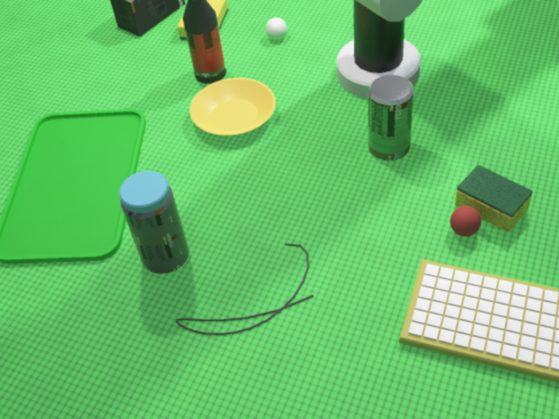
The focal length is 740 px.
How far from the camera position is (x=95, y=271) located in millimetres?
1057

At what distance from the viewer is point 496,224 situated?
104.3cm

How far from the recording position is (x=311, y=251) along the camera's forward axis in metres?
1.047

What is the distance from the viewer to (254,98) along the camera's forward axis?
126.5 centimetres

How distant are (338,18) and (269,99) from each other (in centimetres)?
27.8

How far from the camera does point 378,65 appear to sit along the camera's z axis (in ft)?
4.023

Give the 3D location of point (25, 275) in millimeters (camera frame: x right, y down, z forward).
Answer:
(-364, 95, 1064)

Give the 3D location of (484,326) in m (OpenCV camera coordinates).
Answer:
(0.256, 0.146, 0.929)

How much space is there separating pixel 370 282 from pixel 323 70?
465 mm

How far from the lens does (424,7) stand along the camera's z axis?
4.627ft

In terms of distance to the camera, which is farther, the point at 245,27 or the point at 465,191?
the point at 245,27

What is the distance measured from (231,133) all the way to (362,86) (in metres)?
0.233

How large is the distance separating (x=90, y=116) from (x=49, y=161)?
0.380 ft

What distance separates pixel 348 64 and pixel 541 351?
0.591 meters

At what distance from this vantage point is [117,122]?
1.263 m

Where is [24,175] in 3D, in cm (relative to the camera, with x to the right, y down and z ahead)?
(-41.1, -5.4, 119.6)

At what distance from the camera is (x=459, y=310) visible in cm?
94.7

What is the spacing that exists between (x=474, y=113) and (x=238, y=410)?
2.051ft

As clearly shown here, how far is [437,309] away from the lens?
94.7 cm
